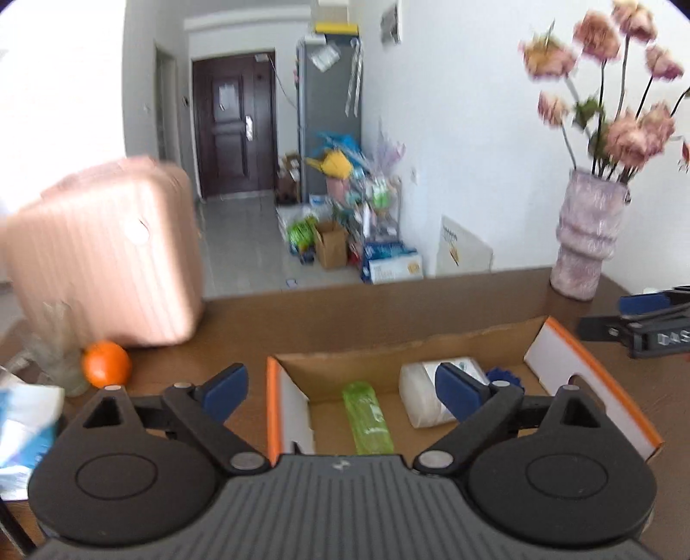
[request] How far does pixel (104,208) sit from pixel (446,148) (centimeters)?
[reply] My estimate is 142.9 centimeters.
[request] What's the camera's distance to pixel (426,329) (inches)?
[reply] 17.3 inches, roughly.
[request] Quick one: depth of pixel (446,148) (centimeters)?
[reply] Looks like 135.3 centimeters.
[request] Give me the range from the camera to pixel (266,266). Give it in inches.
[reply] It's roughly 93.9 inches from the lens.
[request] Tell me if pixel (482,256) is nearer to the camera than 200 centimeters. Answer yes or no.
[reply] Yes.
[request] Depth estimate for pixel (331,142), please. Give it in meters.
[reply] Its depth is about 2.292 meters.
